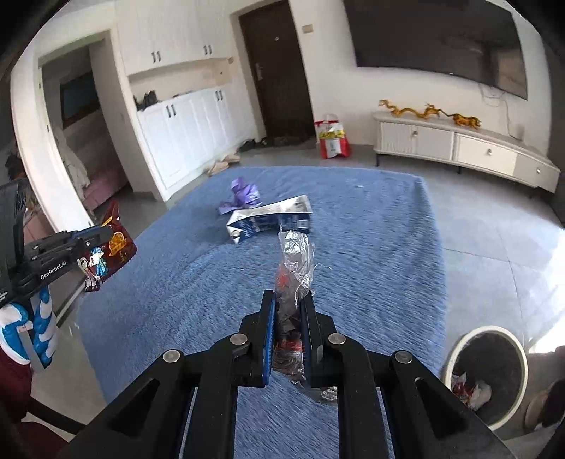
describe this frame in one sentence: A wrist or gripper camera looks out over a living room with a blue rug, some crumpled packaging scattered on it, and a round bin off to the right.
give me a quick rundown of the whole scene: It's a living room with a blue rug on a shiny gray tile floor, white cabinets along the left and a dark door at the back. A wall-mounted TV hangs above a low white cabinet on the right, and a round bin with some trash in it sits near the lower right. Black gripper fingers hold a clear crumpled wrapper in the foreground, and another robot arm at the left holds a dark red packet.
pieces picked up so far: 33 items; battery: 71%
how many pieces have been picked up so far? 33 items have been picked up so far.
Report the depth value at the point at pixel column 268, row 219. I'd say 32.8 cm.
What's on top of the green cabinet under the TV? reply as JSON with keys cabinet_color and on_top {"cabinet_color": "white", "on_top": "gold-colored animal figurines"}
